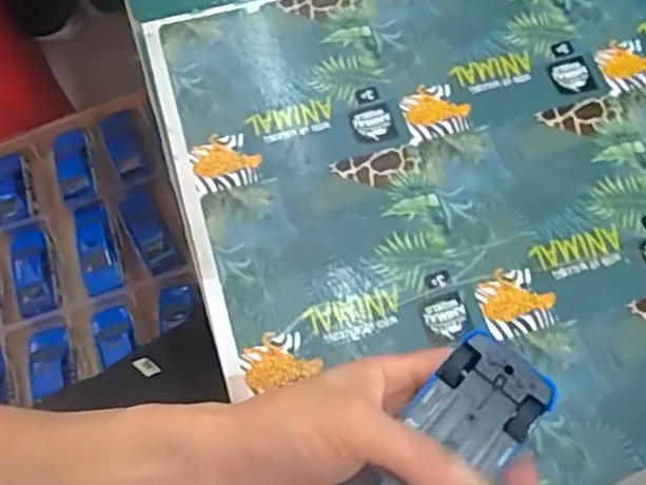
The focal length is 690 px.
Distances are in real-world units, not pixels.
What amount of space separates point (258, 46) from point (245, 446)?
0.946ft

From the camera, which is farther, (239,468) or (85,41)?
(85,41)

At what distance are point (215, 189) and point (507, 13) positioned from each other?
0.809ft

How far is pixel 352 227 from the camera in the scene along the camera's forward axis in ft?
1.404

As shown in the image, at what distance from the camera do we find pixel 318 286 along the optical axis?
41.2cm

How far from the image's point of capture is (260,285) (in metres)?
0.415

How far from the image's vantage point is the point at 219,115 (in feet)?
1.510

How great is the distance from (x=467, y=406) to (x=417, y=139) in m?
0.197

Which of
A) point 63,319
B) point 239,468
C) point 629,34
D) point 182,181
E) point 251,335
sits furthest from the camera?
point 63,319

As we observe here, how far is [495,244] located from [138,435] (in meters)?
0.235

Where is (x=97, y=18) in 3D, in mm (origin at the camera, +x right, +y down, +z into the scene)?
(-464, -461, 1420)

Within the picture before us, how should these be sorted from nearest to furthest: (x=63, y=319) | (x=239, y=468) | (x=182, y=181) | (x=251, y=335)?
(x=239, y=468)
(x=251, y=335)
(x=182, y=181)
(x=63, y=319)

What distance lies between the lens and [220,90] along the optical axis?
471mm

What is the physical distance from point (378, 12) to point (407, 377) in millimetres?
278

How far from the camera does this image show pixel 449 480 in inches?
11.60

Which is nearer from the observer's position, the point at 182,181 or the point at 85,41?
the point at 182,181

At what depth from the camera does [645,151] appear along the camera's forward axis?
45.4 centimetres

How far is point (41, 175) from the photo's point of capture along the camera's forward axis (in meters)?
1.019

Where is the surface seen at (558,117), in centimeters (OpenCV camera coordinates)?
(15.8, -8.4, 46.3)

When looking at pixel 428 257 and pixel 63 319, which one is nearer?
pixel 428 257

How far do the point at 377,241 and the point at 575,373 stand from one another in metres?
0.138

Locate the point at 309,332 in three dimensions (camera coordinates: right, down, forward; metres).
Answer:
(-0.008, 0.053, 0.402)

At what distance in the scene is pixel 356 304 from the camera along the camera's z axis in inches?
16.09
